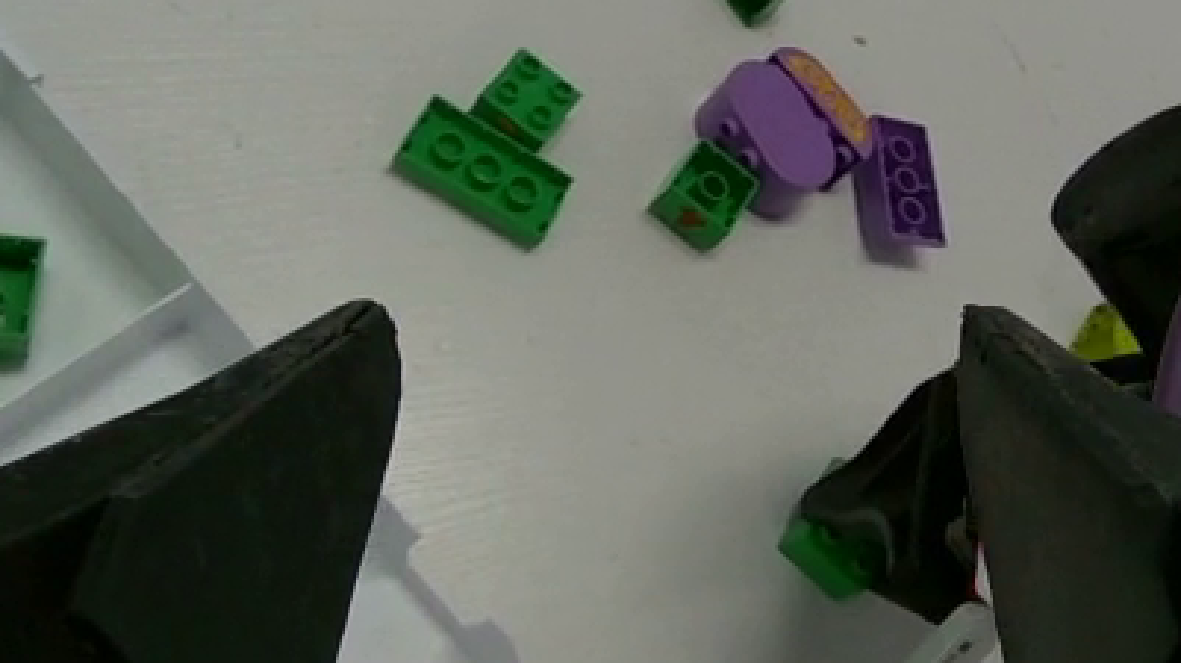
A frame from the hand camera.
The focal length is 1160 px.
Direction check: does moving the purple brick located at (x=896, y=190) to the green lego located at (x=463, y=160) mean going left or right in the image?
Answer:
Left
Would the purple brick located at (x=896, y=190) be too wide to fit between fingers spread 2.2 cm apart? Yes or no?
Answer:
Yes
